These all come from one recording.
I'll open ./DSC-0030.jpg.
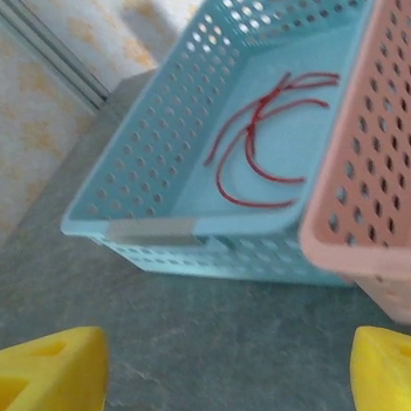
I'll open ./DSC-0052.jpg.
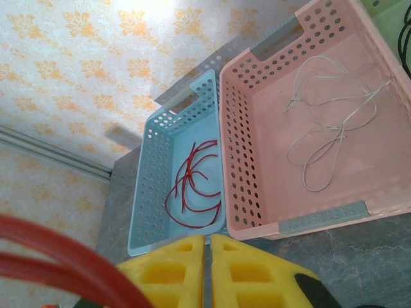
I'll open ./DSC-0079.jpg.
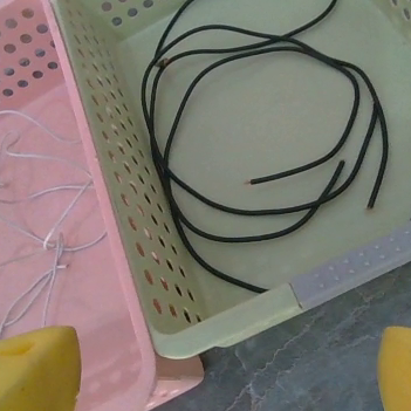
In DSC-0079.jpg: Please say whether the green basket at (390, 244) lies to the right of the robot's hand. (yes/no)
yes

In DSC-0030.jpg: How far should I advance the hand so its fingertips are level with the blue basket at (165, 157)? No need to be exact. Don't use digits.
thirty centimetres

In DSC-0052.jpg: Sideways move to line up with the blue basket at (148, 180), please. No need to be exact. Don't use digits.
twelve centimetres to the left

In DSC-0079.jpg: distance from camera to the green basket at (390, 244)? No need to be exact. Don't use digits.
seventeen centimetres

